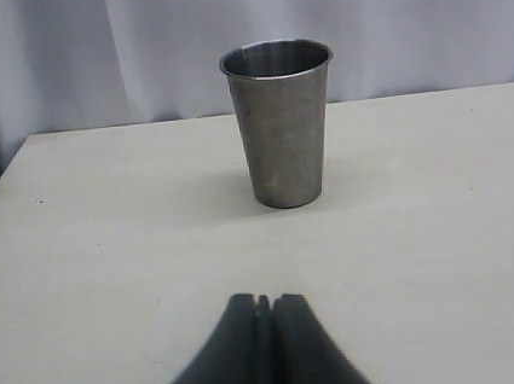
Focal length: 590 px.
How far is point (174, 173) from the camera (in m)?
0.581
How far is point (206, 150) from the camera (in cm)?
61.7
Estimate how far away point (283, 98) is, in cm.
43.8
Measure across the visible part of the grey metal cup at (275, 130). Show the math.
Physical size: about 14.1 cm
Edges: (275, 41), (275, 208)
Size in pixels = 208 - 41 = 167 px
